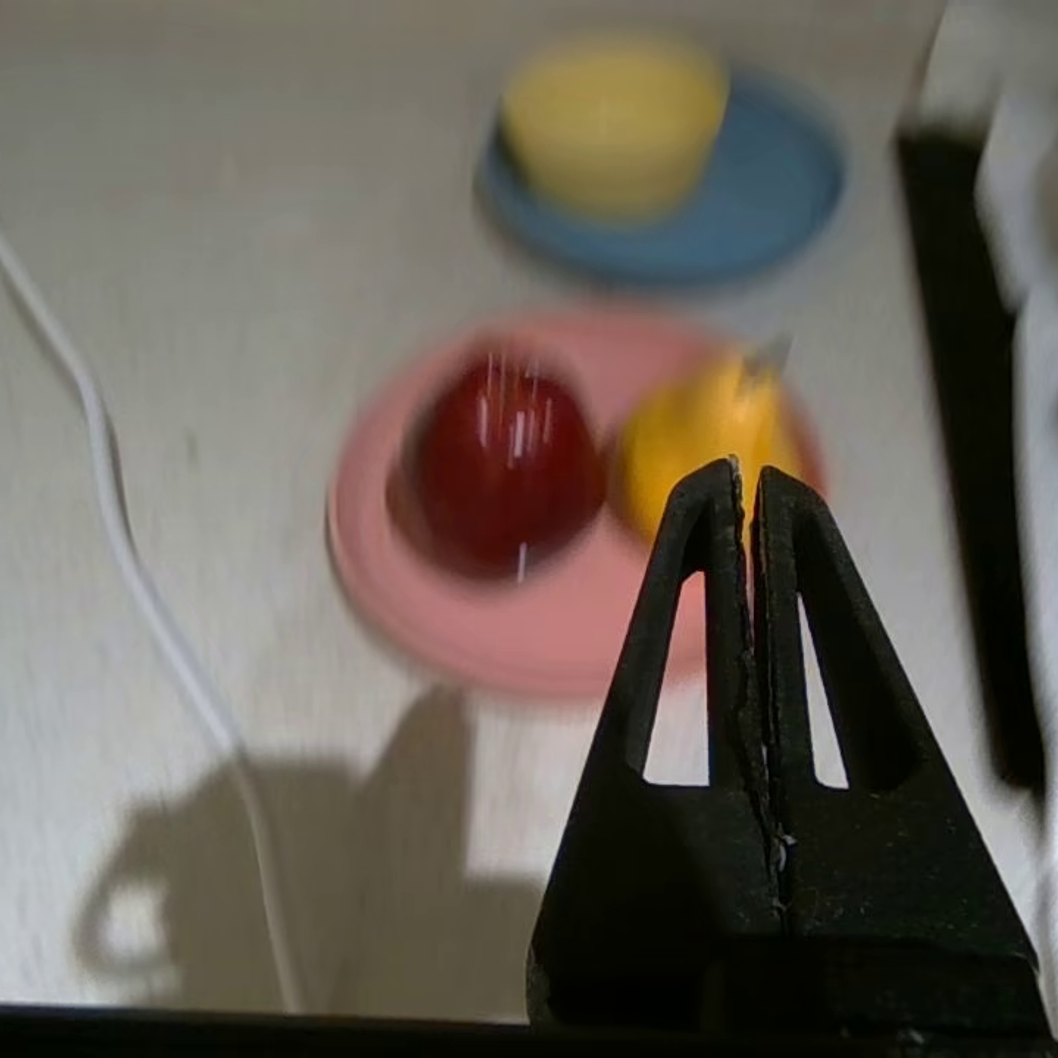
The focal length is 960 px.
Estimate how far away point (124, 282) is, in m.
0.485
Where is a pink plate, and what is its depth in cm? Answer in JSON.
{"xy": [525, 637], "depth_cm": 37.4}
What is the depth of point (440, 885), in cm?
32.4
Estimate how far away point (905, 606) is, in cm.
40.2
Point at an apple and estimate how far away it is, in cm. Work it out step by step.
Location: (504, 475)
Endpoints: (432, 558), (568, 390)
Size in the image = √((568 - 432)² + (558 - 390)²) = 216 px
Real size ≈ 8.0 cm
Distance from the camera = focal length × real size / size in the image = 960 × 8.0 / 216 = 35.6 cm
